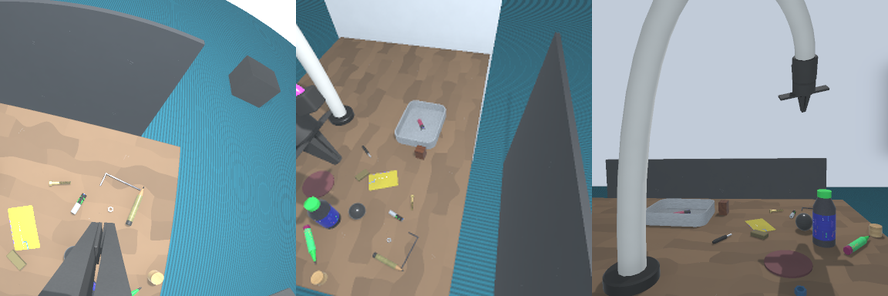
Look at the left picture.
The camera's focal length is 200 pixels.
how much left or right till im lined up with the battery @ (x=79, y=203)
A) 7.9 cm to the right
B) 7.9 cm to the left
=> B
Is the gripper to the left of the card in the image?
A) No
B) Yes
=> A
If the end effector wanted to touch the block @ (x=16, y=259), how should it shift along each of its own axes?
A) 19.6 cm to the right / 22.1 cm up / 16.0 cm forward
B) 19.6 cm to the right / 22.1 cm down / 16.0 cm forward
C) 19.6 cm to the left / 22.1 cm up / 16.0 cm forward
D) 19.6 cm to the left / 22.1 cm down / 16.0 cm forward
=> D
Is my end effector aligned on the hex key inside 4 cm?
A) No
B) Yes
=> A
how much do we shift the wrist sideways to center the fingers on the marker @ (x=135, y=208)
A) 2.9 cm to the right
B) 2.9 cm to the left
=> A
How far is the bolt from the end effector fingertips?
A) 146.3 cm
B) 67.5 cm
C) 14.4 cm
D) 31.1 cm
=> D
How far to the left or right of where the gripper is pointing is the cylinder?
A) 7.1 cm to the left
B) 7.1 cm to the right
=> B
